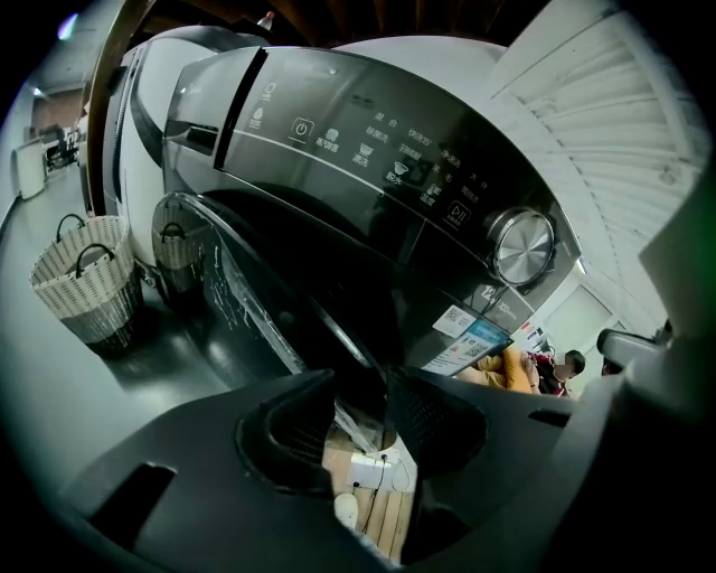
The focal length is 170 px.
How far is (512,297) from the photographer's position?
0.140 metres

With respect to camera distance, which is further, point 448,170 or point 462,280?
point 462,280

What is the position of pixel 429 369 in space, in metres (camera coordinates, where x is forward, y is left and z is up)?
(0.210, -0.097, -0.116)

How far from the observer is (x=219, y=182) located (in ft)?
0.431

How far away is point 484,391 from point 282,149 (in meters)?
0.195

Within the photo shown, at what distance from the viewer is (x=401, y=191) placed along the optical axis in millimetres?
112

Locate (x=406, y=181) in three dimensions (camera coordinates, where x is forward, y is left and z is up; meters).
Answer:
(0.107, -0.034, 0.074)

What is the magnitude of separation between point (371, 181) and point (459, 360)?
0.767ft

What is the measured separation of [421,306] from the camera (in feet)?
0.521

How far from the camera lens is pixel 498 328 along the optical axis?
16.2 cm

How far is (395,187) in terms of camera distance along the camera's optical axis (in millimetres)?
111

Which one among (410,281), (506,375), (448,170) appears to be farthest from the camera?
(506,375)

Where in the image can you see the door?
(281,301)

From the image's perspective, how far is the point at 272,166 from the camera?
0.116 m

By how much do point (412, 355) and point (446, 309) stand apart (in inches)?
3.10

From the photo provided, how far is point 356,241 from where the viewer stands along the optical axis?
5.43 inches

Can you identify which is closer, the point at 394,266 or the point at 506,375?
the point at 394,266

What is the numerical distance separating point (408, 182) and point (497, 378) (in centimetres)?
144.7
